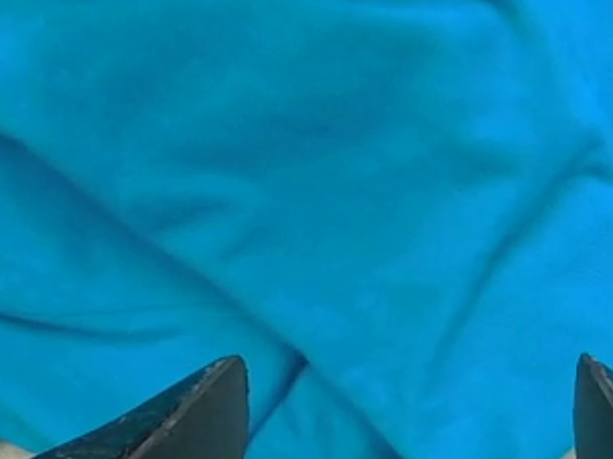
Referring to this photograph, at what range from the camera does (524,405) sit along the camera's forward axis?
205mm

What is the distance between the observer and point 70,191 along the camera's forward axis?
0.735 ft

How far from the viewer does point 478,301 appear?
20.4cm

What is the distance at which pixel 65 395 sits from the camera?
230mm

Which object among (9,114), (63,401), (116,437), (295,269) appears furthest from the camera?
(63,401)

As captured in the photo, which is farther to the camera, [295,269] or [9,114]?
[295,269]

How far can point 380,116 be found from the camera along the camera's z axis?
18.8 centimetres

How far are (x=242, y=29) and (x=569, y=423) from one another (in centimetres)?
12.9

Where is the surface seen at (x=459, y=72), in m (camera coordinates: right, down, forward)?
(0.035, -0.036, 0.182)

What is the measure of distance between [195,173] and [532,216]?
0.274 ft

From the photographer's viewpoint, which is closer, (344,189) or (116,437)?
(116,437)

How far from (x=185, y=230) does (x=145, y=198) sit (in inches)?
0.50

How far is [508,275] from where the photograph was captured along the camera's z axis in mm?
203

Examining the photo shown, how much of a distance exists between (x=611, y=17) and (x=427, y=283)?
3.72 inches

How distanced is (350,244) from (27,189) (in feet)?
0.288

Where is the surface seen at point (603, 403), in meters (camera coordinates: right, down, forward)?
(0.045, 0.026, 0.115)

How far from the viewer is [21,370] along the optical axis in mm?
230

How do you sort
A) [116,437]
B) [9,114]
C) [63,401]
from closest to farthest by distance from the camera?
[116,437]
[9,114]
[63,401]

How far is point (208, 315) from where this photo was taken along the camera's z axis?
226mm

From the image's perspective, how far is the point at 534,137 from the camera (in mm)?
188

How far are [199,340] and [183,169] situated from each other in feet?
0.180

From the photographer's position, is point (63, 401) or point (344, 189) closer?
point (344, 189)

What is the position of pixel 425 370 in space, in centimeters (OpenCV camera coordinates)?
(3.1, 3.7, 20.7)
